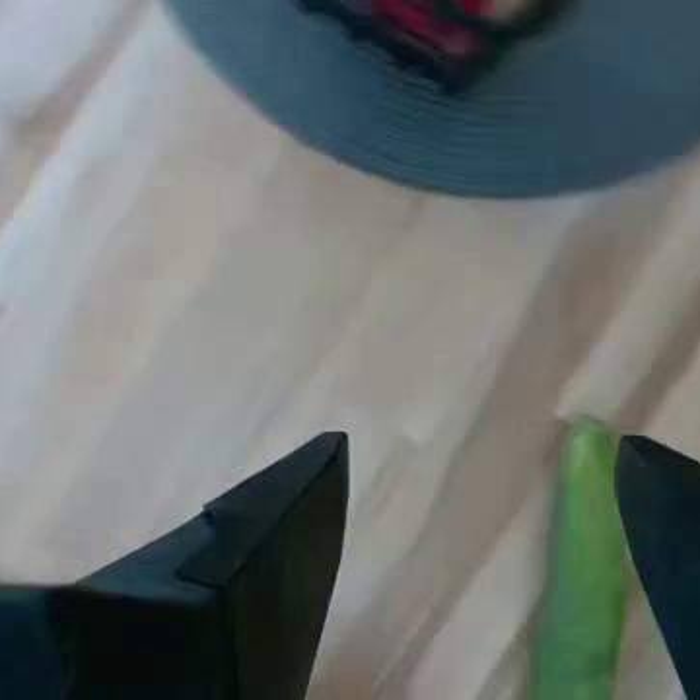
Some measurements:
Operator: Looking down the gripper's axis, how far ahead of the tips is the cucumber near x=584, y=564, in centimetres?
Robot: 13.2 cm.
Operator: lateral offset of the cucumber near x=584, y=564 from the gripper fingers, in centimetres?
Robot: Right by 5.4 cm.
